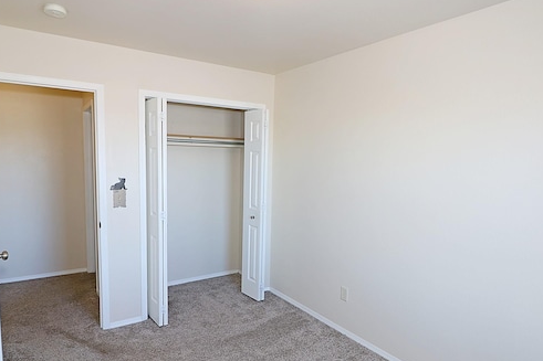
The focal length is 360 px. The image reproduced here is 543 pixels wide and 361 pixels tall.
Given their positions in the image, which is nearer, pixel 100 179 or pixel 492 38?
pixel 492 38

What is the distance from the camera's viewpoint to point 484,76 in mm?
2268

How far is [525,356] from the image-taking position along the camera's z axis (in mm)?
2088

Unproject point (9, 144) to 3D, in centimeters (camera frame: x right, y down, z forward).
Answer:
(-308, -43, 424)

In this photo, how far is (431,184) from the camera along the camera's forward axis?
101 inches

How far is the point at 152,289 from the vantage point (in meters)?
3.46

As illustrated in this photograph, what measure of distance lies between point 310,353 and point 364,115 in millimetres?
2015

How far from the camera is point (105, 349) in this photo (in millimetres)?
2881

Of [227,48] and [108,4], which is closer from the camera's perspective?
[108,4]

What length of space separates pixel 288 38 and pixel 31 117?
3366 millimetres

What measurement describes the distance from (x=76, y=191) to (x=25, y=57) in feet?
7.56

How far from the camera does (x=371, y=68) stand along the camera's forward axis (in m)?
2.98

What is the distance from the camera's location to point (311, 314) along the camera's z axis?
364 cm

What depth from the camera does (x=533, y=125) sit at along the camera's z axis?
2062 millimetres

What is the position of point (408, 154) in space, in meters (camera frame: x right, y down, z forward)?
(1.02, -0.19, 2.72)

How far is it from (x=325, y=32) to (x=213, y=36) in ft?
2.78

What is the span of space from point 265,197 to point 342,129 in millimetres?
1177

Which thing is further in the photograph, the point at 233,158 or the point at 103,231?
the point at 233,158

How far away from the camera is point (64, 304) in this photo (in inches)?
146

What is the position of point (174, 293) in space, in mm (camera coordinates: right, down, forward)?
(-1127, 1306, 4136)

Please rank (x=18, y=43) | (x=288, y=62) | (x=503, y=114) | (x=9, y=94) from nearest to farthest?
(x=503, y=114) → (x=18, y=43) → (x=288, y=62) → (x=9, y=94)

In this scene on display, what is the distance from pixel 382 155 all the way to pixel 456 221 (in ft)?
2.49

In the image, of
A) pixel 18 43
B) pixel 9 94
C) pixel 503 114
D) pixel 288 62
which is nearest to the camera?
pixel 503 114
